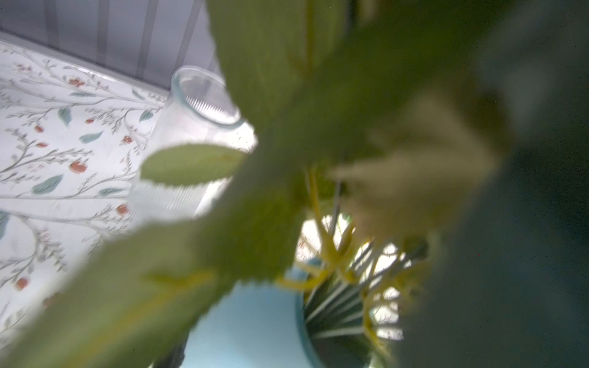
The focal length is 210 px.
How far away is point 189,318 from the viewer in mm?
77

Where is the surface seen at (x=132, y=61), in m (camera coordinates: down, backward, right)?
(-0.216, -0.388, -0.307)

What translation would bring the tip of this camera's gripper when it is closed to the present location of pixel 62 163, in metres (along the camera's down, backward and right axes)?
(-0.075, -0.164, -0.291)

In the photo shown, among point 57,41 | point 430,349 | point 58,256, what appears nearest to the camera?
point 430,349

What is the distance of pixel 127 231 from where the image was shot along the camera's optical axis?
0.870ft

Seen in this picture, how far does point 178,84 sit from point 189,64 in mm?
314

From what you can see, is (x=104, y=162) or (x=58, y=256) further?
(x=104, y=162)

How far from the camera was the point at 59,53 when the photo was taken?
0.325m

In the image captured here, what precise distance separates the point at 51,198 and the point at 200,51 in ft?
1.063

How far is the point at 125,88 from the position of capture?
364 millimetres

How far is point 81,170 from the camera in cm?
26.7

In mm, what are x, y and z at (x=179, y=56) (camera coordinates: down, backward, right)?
(-233, -402, -225)

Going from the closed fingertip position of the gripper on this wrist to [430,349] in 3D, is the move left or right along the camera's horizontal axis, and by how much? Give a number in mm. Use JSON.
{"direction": "right", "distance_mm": 37}

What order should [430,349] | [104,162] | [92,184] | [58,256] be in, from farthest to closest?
[104,162]
[92,184]
[58,256]
[430,349]

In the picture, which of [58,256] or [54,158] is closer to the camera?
[58,256]

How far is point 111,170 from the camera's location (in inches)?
11.33

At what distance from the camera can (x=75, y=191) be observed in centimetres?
25.3

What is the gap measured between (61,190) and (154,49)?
27.7cm

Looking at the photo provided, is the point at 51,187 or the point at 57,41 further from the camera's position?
the point at 57,41

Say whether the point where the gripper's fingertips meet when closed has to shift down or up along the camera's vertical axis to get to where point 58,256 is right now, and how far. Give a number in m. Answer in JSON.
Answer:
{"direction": "down", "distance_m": 0.021}

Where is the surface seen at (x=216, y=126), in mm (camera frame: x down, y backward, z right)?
(-46, -178, -68)

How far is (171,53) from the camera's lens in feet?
1.292

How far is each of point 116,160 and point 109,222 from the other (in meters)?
0.090

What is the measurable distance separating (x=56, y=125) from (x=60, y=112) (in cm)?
2.3

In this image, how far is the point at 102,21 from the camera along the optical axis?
330 millimetres

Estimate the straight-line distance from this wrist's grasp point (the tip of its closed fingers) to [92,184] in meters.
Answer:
0.318

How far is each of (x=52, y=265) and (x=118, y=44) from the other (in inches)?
13.62
